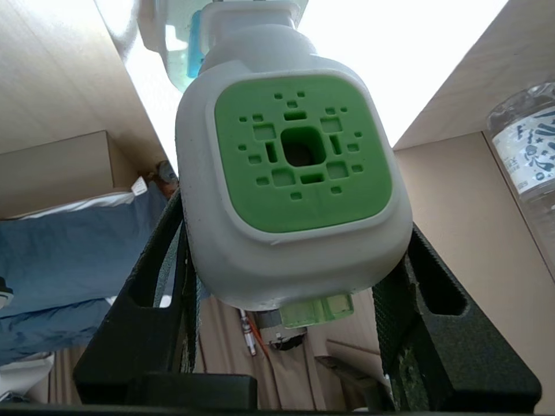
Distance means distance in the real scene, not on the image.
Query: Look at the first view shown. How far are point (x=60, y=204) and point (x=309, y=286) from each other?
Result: Approximately 5.2 feet.
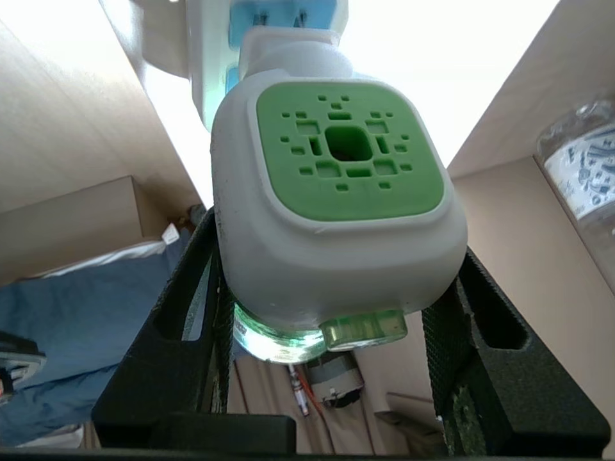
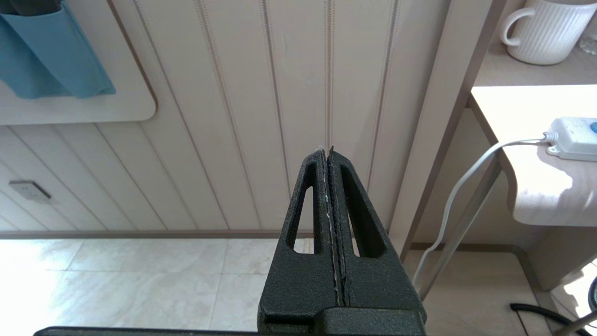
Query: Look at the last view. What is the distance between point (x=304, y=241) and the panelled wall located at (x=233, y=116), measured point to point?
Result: Straight line: 1.8 feet.
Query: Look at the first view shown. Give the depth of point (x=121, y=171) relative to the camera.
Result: I'd say 5.0 feet.
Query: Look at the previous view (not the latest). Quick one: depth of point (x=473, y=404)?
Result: The depth is 0.3 feet.
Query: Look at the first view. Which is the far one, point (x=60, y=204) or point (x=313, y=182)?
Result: It would be point (x=60, y=204).
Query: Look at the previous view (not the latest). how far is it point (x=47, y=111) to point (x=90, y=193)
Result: approx 1.5 feet
